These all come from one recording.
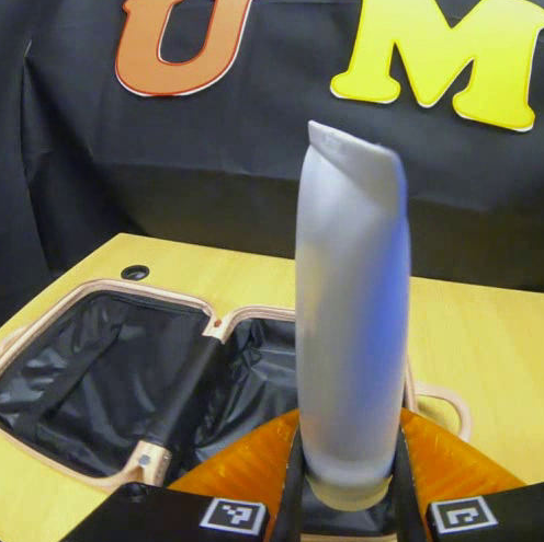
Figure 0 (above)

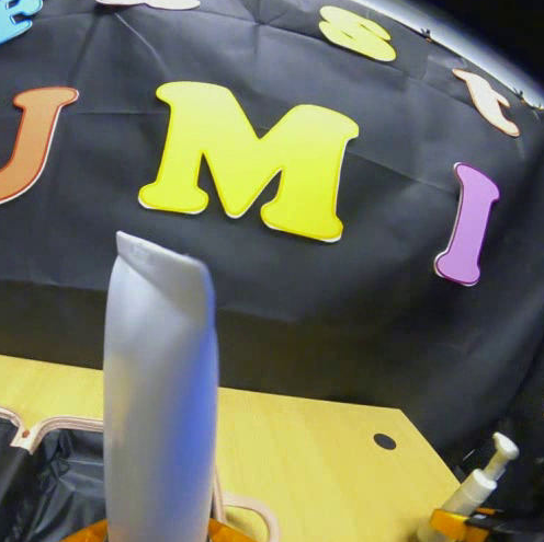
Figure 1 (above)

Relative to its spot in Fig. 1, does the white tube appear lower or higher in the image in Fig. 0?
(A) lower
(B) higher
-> B
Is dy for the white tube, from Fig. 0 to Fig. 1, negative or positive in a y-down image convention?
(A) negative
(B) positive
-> B
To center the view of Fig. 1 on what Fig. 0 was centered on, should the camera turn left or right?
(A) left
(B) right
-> A
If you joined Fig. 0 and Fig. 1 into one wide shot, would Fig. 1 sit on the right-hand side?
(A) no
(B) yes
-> B
